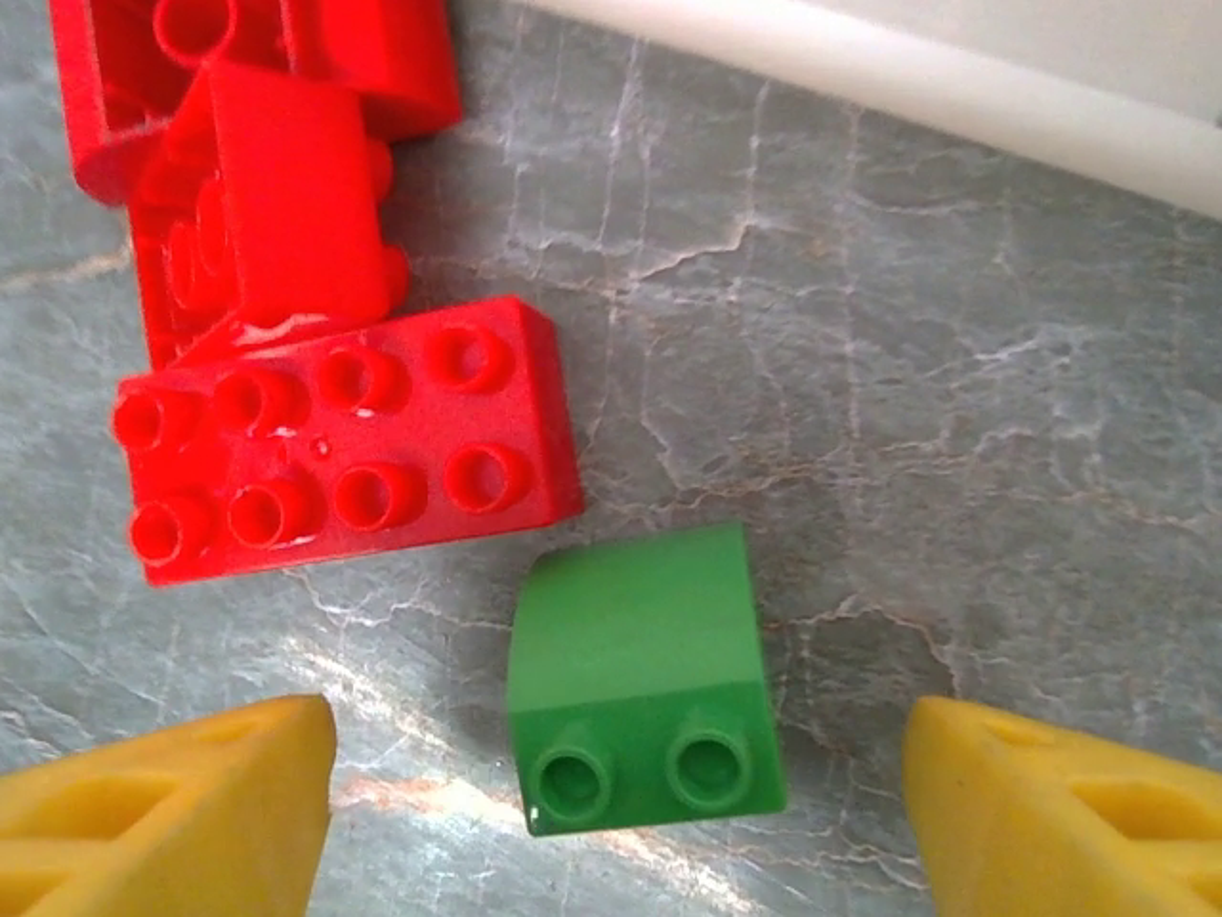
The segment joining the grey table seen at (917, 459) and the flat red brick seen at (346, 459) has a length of 8.2 centimeters.
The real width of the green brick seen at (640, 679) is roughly 3.1 centimeters.
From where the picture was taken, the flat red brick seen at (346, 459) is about 10.3 centimeters away.
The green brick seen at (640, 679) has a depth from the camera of 8.8 centimeters.
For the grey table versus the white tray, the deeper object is the grey table.
